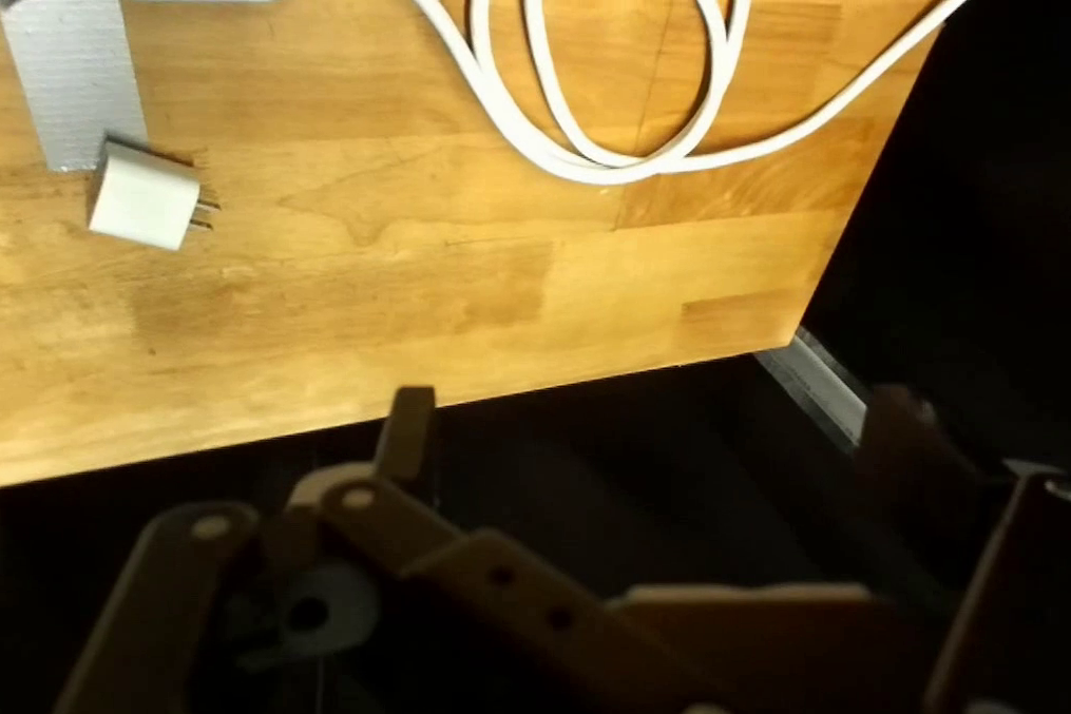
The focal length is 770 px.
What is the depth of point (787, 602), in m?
0.093
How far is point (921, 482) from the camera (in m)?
0.136
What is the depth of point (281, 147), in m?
0.416
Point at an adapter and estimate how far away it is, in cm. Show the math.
Location: (146, 197)
Endpoints: (138, 243), (159, 155)
Apparent size = √((159 − 138)² + (243 − 155)²) = 90 px
Actual size ≈ 4.6 cm
Distance from the camera = focal length × actual size ÷ apparent size = 770 × 4.6 ÷ 90 = 39.4 cm
